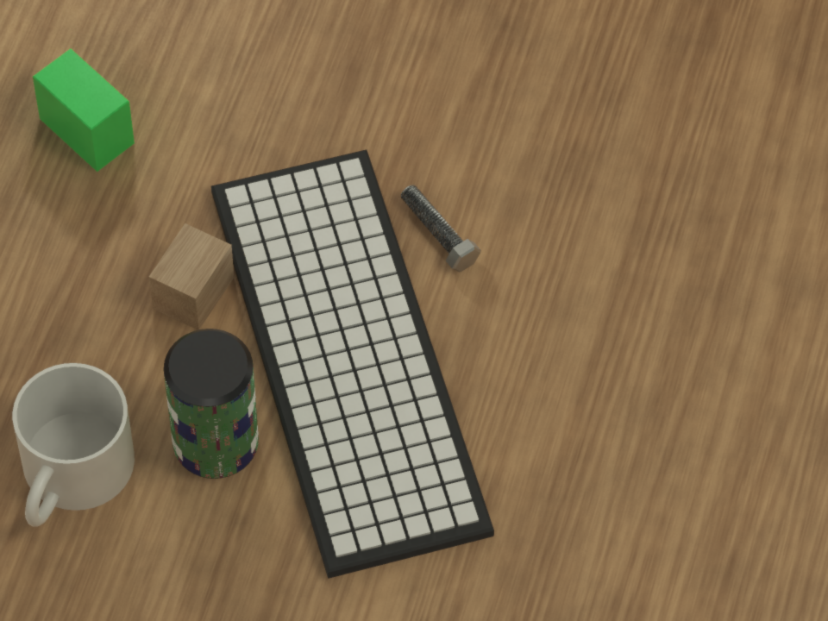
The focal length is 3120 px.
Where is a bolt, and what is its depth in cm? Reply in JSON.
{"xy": [442, 230], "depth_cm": 247.8}
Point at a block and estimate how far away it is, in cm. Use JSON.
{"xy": [191, 276], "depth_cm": 242.0}
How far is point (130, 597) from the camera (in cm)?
233.4
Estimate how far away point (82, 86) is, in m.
2.495
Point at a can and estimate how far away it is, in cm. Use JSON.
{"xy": [211, 403], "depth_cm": 228.2}
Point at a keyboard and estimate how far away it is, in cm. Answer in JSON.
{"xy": [350, 365], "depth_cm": 241.8}
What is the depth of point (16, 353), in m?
2.440
